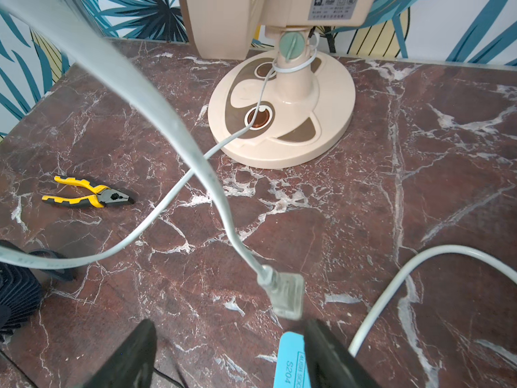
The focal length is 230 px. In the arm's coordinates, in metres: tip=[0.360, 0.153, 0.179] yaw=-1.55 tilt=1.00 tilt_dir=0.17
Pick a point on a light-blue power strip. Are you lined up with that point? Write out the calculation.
Light-blue power strip: pixel (292, 385)
Spot straight below the gripper: (265, 337)
Gap right in the image ≈ 0.022 m
Gap up in the image ≈ -0.032 m
Image right, in the arm's axes = (cos(yaw), sin(yaw)) = (cos(-1.55), sin(-1.55)) = (0.021, -1.000)
Image up, in the arm's axes = (-sin(yaw), cos(yaw)) = (1.000, 0.021)
Move = gap right × image right + gap up × image up = 0.022 × (0.021, -1.000) + (-0.032) × (1.000, 0.021) = (-0.032, -0.023) m
New position = tip + move = (0.360, 0.153) + (-0.032, -0.023) = (0.328, 0.130) m
Distance to move = √((-0.032)² + (-0.023)²) = 0.039 m
Lined up (within 0.02 m)? 0.039 ≥ 0.02, so no
